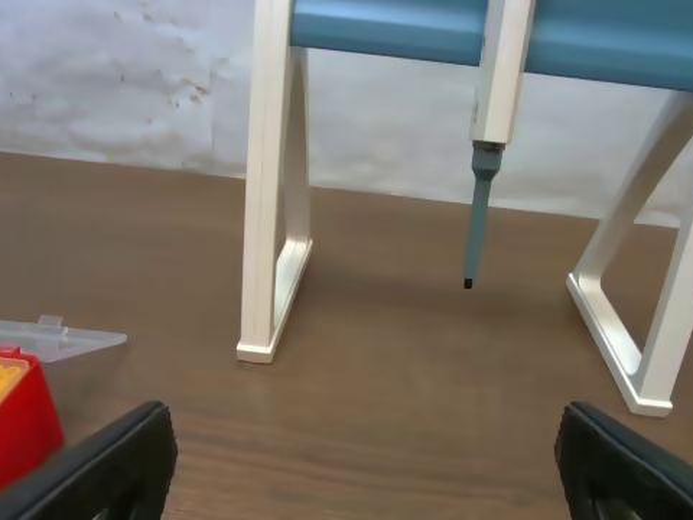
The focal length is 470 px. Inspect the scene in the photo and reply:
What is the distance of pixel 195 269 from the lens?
0.438 m

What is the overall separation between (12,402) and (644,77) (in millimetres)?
378

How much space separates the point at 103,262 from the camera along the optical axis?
440 millimetres

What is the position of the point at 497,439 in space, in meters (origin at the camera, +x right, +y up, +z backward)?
(0.097, -0.115, -0.297)

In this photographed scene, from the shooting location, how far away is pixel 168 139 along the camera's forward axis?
614mm

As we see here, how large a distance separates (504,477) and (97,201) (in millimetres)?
496

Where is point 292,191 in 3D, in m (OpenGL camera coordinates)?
(-0.047, 0.060, -0.416)

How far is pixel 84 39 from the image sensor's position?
570mm

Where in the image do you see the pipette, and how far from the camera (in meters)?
(490,130), 0.258 meters

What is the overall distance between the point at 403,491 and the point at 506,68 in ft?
0.791

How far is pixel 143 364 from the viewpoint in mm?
334

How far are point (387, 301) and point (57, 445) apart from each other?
0.839 ft

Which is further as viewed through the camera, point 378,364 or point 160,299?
point 160,299

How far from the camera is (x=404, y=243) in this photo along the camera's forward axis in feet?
1.665

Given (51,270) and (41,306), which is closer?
(41,306)

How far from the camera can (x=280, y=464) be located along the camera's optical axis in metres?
0.274

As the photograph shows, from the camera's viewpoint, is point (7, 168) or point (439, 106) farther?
point (7, 168)

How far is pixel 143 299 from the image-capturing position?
15.59 inches
